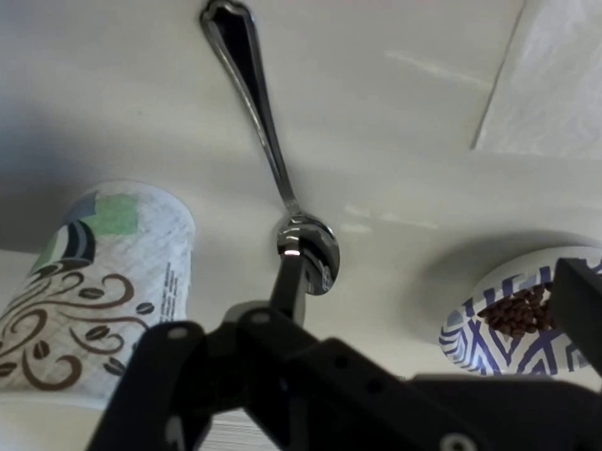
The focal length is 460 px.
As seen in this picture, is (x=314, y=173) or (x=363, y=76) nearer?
(x=363, y=76)

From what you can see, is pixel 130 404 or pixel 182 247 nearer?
pixel 130 404

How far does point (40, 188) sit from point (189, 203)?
73mm

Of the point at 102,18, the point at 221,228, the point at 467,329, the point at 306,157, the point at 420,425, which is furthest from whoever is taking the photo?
the point at 467,329

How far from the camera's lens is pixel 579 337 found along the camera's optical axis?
0.136 meters

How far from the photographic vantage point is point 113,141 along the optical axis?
0.221 meters

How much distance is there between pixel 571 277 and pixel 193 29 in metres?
0.161

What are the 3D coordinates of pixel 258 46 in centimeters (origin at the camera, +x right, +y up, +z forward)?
(-1.6, 7.0, 18.2)

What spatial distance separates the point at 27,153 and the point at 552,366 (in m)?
0.357

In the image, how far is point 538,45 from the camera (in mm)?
176

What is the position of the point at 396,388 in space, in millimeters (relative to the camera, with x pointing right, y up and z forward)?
(18, -30, 83)

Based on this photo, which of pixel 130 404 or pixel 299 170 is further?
pixel 299 170

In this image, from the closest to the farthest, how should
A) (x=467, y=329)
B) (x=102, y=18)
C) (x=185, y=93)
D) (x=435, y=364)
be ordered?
(x=102, y=18) → (x=185, y=93) → (x=467, y=329) → (x=435, y=364)

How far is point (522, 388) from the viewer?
9.0 cm

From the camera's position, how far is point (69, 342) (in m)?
0.171

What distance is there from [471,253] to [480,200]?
0.048 metres

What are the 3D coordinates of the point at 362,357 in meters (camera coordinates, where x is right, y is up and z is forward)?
(0.013, -0.027, 0.093)

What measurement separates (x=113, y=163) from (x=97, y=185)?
0.019 metres

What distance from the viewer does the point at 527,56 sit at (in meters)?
0.180

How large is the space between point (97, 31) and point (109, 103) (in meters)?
0.033

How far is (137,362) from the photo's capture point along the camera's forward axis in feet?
0.330

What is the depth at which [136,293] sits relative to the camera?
0.647 ft

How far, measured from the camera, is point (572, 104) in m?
0.196
